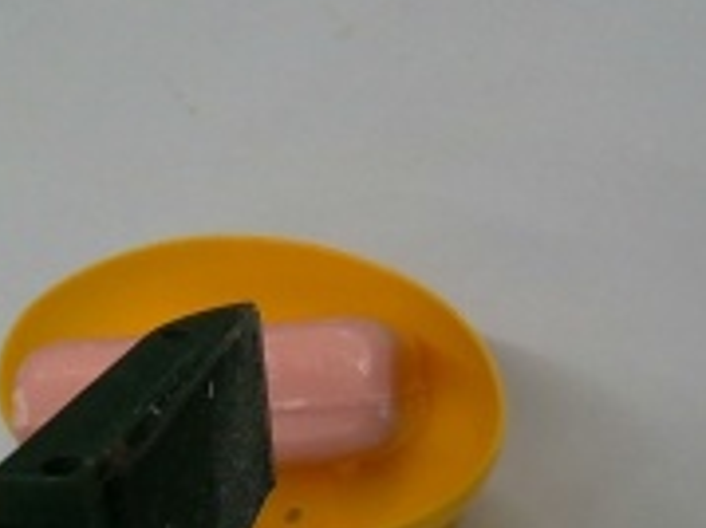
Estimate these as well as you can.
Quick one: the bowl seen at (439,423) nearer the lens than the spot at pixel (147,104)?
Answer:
Yes
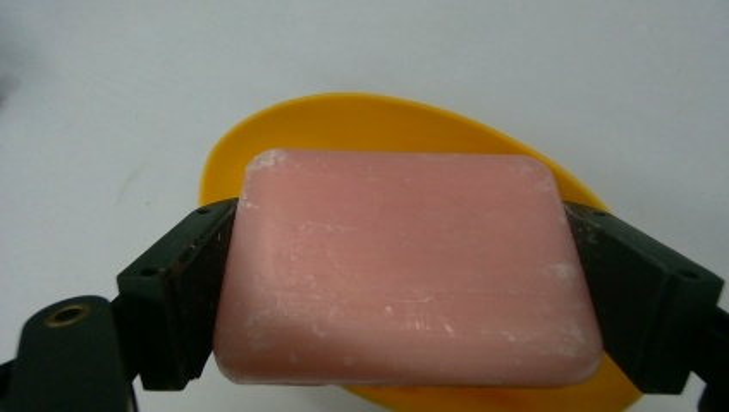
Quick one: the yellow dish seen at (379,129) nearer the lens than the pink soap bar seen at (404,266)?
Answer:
No
